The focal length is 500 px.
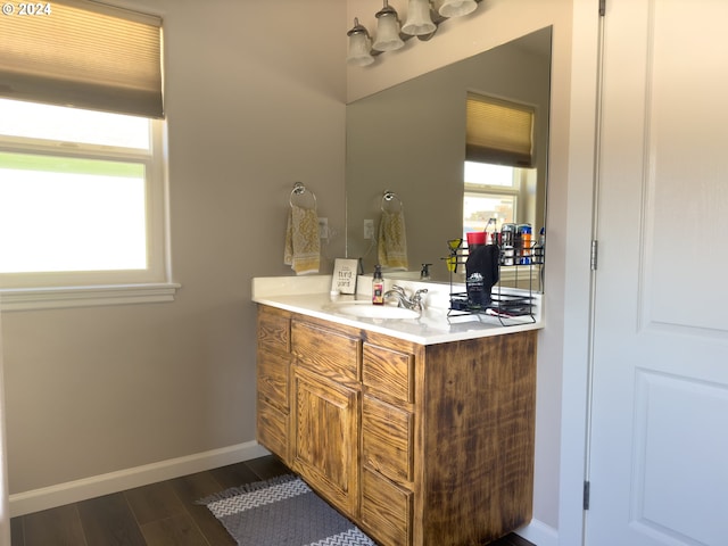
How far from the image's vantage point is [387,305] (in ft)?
7.91

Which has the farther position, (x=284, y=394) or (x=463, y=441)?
(x=284, y=394)

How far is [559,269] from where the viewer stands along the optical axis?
5.87ft

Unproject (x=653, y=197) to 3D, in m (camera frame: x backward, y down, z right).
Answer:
(-1.56, -0.23, 0.90)

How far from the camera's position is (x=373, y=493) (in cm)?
177

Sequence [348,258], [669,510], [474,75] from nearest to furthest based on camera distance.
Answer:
1. [669,510]
2. [474,75]
3. [348,258]

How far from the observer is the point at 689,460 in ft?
4.95

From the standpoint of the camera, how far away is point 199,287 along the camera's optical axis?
2436 mm

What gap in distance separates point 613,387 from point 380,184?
1483 mm

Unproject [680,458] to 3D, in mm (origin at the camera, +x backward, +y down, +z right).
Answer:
(-1527, 563, 958)

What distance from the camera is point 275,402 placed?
2418 millimetres

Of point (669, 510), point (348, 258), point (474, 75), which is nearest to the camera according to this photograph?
point (669, 510)

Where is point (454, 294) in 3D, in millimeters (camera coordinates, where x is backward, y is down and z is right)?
(-2045, 85, 366)

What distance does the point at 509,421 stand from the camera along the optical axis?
71.1 inches

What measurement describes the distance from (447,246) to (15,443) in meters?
1.98

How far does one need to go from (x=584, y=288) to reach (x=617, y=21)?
87 cm

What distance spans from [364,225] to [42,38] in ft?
5.36

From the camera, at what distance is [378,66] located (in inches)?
103

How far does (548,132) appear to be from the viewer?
71.6 inches

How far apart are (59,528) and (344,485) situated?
3.78 ft

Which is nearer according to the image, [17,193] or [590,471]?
[590,471]

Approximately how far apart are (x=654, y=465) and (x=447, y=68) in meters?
1.72

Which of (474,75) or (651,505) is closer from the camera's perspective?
(651,505)
